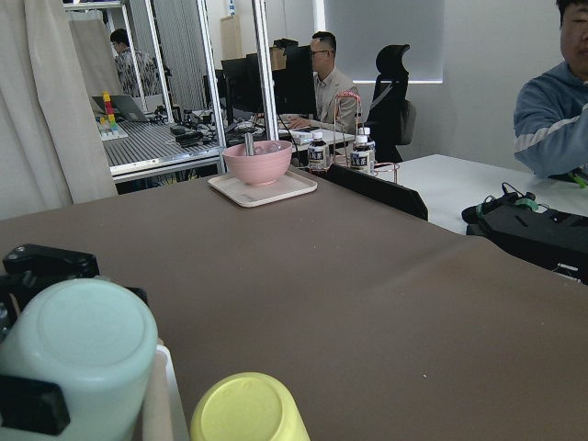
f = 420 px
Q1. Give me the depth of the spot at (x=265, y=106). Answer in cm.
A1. approximately 137.6 centimeters

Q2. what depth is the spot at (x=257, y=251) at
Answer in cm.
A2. approximately 79.0 centimeters

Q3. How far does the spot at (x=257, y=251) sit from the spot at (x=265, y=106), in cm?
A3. approximately 72.5 centimeters

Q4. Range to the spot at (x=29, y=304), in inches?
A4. approximately 7.4 inches

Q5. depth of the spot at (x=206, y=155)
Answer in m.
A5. approximately 1.891 meters

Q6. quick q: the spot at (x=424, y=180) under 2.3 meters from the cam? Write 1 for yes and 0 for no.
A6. 1

